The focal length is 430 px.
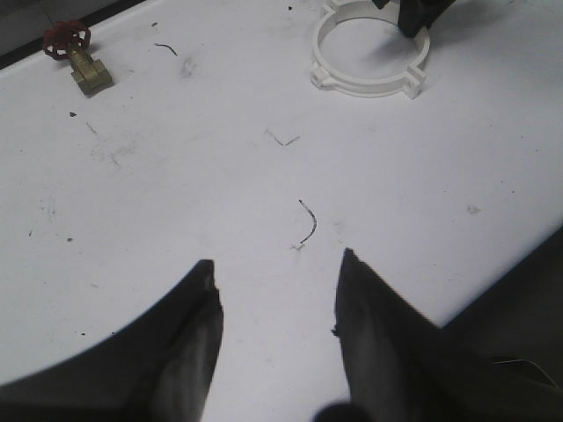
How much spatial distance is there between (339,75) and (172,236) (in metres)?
0.226

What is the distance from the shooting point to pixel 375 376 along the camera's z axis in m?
0.089

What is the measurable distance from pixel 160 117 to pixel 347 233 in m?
0.225

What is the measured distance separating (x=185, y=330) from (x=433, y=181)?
343mm

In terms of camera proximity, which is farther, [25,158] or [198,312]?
[25,158]

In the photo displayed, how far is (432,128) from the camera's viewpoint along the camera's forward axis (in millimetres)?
417

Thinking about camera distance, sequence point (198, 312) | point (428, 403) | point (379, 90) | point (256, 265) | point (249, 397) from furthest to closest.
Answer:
point (379, 90) → point (256, 265) → point (249, 397) → point (198, 312) → point (428, 403)

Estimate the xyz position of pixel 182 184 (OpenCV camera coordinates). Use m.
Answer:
(-0.093, -0.007, 0.402)

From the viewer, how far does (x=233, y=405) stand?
30.8 cm

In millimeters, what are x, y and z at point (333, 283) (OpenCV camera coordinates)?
(42, 74, 348)

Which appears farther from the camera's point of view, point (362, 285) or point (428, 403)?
point (362, 285)

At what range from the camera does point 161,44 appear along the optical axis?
1.620ft

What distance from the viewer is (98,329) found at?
340 mm

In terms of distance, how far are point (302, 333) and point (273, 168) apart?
0.500ft

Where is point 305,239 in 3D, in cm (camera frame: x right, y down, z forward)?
(2.0, 4.1, 36.8)

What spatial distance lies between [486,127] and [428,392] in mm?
398

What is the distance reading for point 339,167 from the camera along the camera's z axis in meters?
0.402

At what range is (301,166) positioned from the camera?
40.4 cm

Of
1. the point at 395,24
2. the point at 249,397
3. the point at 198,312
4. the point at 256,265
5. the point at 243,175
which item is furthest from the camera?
the point at 395,24

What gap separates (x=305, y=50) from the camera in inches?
18.79

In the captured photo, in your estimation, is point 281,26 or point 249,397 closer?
point 249,397

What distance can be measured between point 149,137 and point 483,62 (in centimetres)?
35.2

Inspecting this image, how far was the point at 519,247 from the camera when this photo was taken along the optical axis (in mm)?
354
